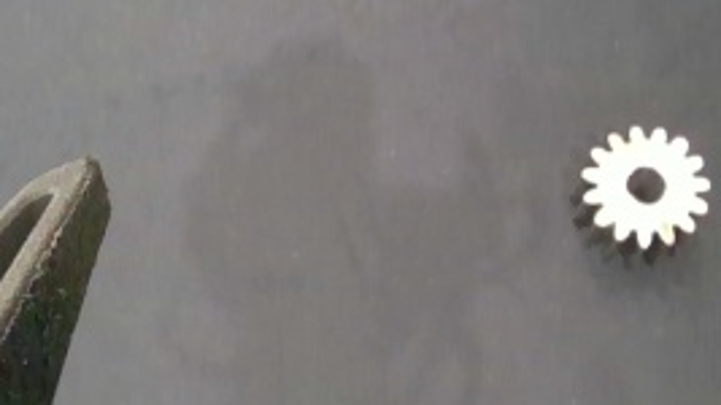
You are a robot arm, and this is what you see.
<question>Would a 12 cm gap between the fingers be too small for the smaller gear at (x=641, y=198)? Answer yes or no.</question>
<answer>no</answer>
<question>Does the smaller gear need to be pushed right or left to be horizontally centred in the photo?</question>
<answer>left</answer>
